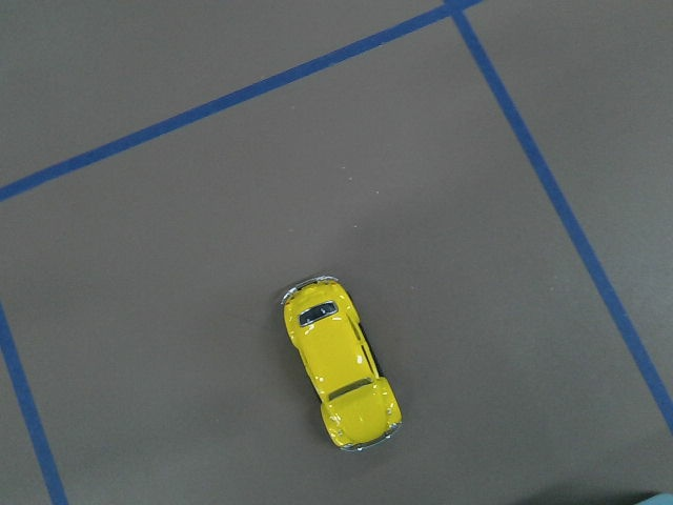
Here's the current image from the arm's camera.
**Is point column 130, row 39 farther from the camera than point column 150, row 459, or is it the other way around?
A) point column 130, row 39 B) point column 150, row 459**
A)

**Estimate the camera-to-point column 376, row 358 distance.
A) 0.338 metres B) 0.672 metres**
A)

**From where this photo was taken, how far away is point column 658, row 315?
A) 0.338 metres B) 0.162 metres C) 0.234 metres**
A)

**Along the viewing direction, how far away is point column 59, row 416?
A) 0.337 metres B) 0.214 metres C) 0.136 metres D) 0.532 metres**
A)

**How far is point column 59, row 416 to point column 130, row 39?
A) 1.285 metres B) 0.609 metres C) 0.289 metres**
C)

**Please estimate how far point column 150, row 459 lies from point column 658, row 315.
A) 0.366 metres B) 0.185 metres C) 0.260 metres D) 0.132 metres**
A)

